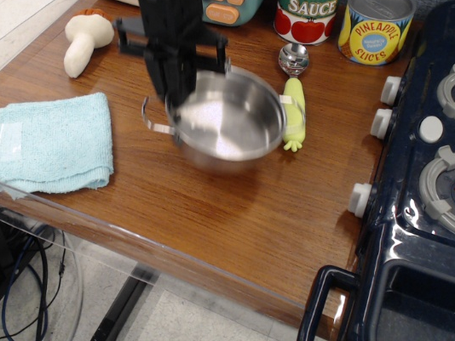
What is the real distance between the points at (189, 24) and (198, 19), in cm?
0.9
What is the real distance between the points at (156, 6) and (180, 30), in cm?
2.6
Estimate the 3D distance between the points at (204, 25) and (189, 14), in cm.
1.5
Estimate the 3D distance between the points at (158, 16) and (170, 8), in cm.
1.3
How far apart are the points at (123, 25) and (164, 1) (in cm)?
5.6
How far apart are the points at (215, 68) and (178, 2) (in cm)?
5.6
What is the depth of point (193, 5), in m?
0.40
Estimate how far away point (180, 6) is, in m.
0.38
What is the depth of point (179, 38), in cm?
38.5
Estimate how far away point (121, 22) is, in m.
0.41
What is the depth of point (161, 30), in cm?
38.7
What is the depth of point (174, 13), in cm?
37.6
